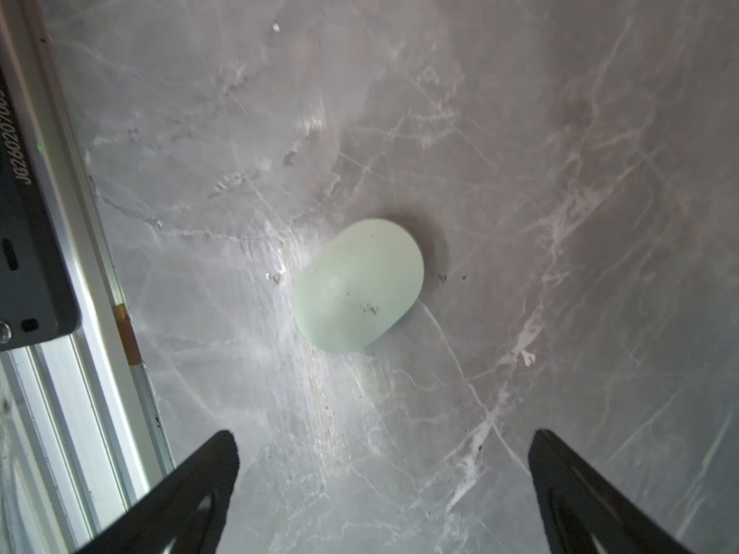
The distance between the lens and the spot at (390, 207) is 143 mm.
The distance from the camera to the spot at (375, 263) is 122 mm.
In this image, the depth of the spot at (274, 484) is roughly 174 mm.
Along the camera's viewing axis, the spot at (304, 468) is 170 mm out.
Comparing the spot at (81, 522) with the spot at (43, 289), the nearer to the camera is the spot at (43, 289).
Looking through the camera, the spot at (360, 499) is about 168 mm away.
